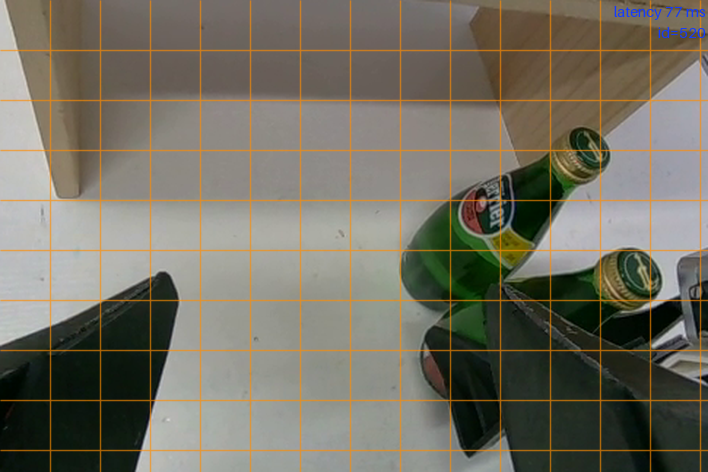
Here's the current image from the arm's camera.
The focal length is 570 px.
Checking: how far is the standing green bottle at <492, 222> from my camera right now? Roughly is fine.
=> 34 centimetres or so.
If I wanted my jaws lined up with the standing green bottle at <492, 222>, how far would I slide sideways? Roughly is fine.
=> Something like 9 centimetres right.
